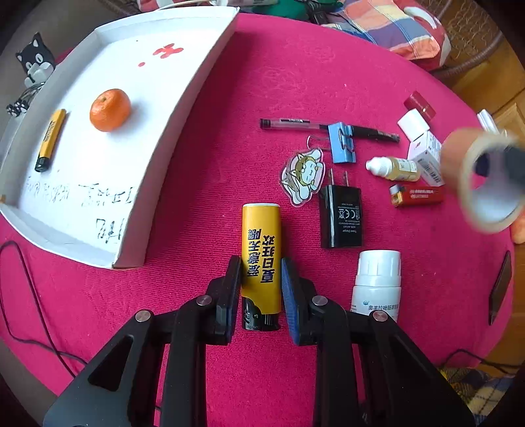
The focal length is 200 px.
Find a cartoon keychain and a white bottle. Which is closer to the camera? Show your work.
Cartoon keychain: at (302, 176), depth: about 13.3 cm
White bottle: at (377, 282), depth: about 10.7 cm
Compare the depths: 10.7 < 13.3
Closer: white bottle
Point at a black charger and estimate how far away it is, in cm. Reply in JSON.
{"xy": [341, 217], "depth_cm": 12.4}
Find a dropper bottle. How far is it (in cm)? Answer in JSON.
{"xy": [394, 168], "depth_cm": 13.9}
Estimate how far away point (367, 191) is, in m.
0.151
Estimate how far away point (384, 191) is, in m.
0.153
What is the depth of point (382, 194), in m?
0.152
